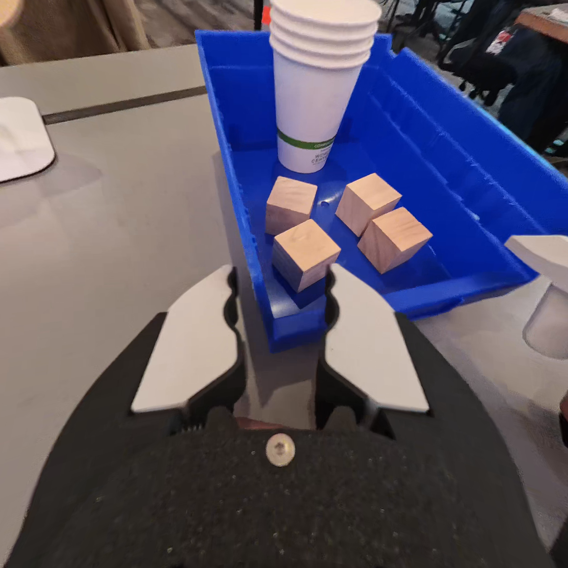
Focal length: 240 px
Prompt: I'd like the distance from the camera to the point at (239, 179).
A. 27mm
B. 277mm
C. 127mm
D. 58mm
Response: B. 277mm

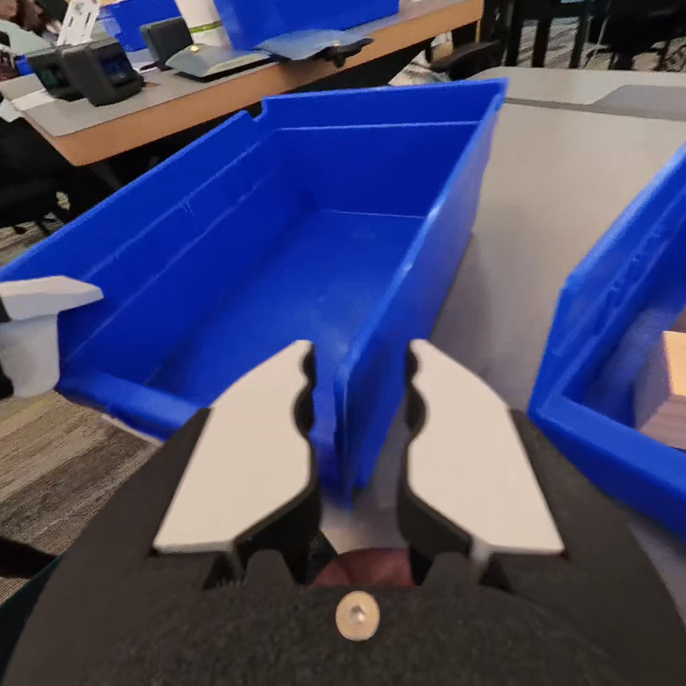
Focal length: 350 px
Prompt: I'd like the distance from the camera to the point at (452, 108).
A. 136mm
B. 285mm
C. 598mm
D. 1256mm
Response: B. 285mm

